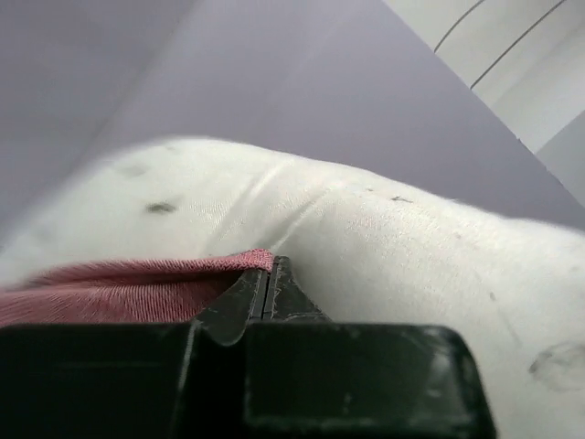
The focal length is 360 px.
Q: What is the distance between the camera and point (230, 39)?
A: Looks like 74.4 cm.
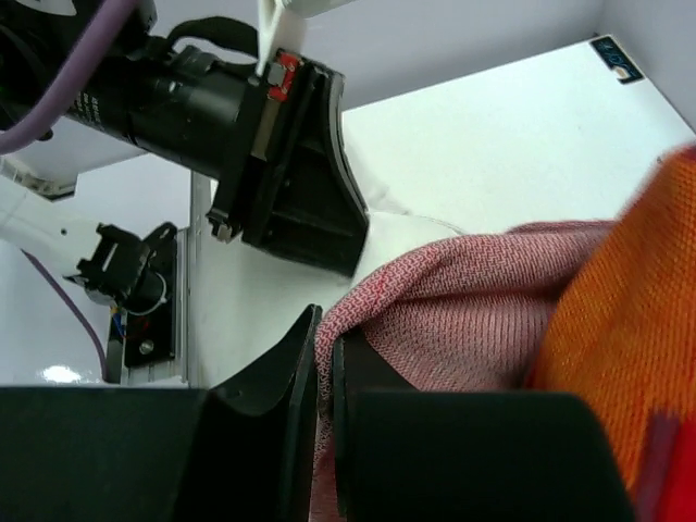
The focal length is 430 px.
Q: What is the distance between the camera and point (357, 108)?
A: Looks like 72.4 cm.
